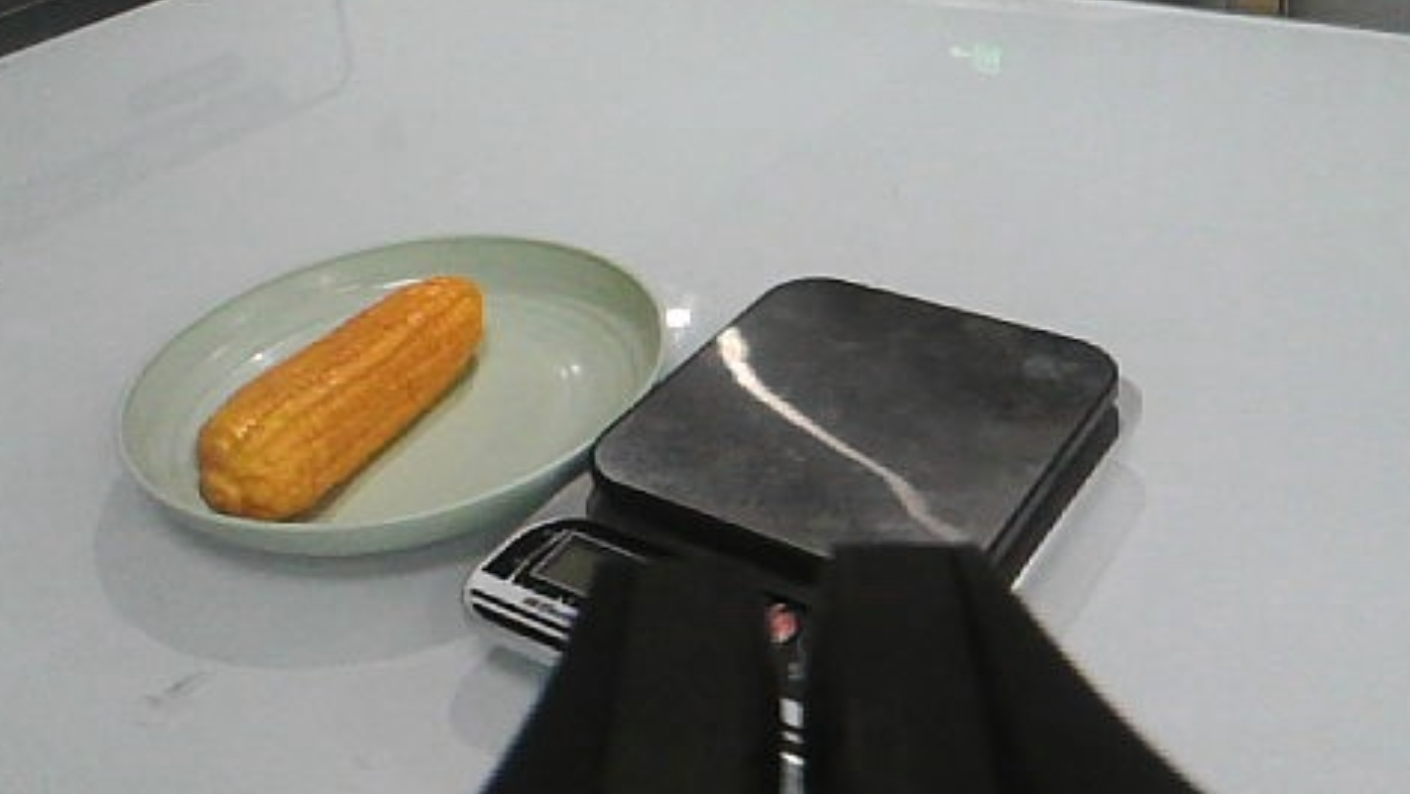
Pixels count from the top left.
**Question:** For someone behind the camera facing the same way, is the corn on their left-hand side?
A: yes
B: no
**Answer:** A

**Question:** Which side of the image, left or right, is farther from the corn?
A: right
B: left
**Answer:** A

